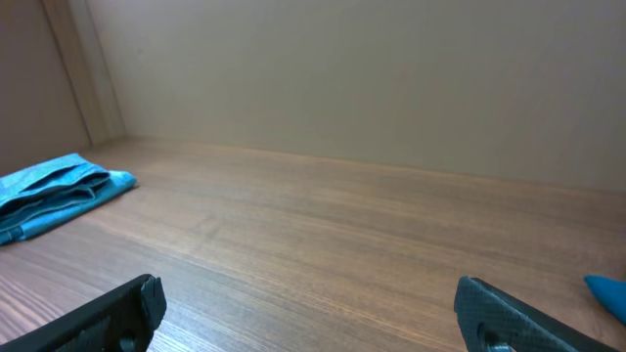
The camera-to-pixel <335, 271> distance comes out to 37.4 centimetres.
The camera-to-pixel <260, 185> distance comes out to 59.8 centimetres.
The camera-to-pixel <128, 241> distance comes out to 45.9 centimetres.
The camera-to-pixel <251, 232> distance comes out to 46.0 centimetres.
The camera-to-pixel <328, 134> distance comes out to 67.7 centimetres.
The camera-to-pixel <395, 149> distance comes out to 62.3 centimetres.
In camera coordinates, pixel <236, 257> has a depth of 40.8 centimetres.
